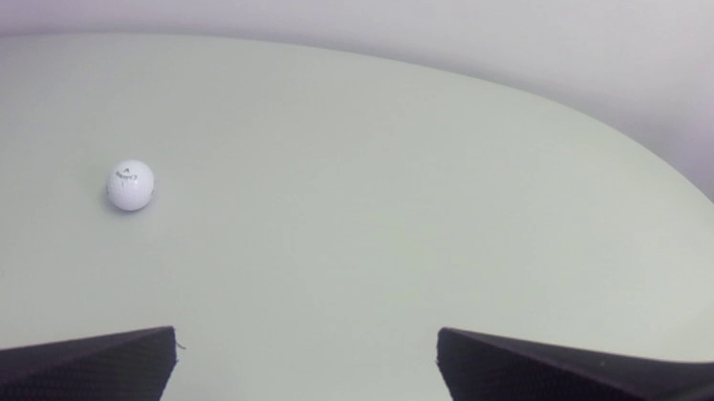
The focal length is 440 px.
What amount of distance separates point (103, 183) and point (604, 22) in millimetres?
604

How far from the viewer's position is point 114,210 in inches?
13.38

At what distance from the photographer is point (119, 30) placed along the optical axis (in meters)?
0.573

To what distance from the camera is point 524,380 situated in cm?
7.2

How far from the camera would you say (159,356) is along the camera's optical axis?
0.301 ft

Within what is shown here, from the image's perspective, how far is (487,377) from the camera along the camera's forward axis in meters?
0.084

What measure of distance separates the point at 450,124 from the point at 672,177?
0.330m

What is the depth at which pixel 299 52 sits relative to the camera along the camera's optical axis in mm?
543

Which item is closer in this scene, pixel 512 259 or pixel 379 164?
pixel 512 259

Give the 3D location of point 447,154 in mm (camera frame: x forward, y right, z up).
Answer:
(435, 92, 47)

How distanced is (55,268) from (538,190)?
450 millimetres

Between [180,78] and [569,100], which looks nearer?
[180,78]

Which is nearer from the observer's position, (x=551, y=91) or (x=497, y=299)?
(x=497, y=299)

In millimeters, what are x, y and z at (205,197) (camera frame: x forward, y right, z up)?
(362, -129, 4)

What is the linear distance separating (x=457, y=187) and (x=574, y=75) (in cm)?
29.2

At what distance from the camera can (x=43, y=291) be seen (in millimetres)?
277

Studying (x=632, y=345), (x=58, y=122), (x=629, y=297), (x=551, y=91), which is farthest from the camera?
(x=551, y=91)

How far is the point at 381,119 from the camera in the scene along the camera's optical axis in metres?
0.460

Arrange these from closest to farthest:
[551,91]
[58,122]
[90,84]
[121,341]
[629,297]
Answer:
[121,341], [629,297], [58,122], [90,84], [551,91]

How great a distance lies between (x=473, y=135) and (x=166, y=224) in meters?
0.322

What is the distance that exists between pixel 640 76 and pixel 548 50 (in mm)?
150

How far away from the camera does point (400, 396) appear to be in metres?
0.266

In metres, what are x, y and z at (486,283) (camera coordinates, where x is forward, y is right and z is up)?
(0.335, 0.104, -0.064)
